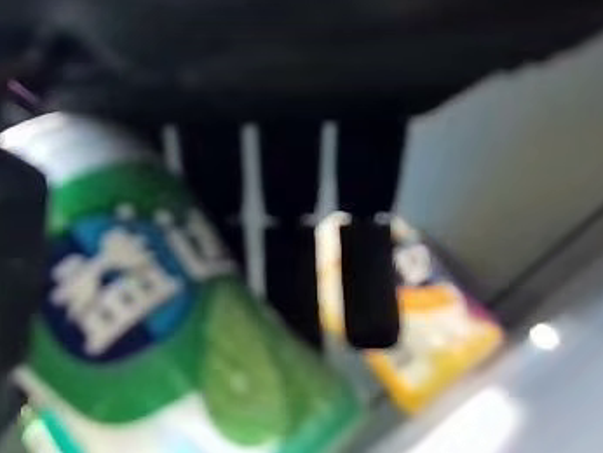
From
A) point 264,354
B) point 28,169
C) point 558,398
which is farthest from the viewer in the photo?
point 558,398

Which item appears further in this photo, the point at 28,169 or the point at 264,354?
the point at 264,354

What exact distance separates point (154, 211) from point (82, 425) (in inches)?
1.15

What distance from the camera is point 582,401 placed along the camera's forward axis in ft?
0.339

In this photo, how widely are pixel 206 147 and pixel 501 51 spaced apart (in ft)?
0.161

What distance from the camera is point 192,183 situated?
0.094 metres

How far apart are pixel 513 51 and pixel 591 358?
0.066m

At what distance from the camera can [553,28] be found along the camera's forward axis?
2.74 inches

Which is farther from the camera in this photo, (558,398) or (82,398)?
(558,398)

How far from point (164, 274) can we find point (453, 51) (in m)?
0.049

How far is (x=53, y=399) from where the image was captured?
6.7 centimetres

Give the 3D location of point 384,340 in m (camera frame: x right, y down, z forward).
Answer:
(0.016, 0.022, 0.104)

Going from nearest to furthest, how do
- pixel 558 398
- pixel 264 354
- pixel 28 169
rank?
1. pixel 28 169
2. pixel 264 354
3. pixel 558 398

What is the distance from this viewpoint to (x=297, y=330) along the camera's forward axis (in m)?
0.097

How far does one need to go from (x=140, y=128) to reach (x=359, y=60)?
35 mm

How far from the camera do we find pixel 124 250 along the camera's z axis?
0.226 ft

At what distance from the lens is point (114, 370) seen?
0.065m

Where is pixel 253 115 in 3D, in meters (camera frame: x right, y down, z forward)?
(-0.008, -0.018, 0.084)

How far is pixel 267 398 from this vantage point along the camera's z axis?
0.071 m

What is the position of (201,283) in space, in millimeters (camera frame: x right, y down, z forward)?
(-14, 8, 71)

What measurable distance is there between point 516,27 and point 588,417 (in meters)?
0.074

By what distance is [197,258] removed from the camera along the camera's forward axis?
2.87 inches
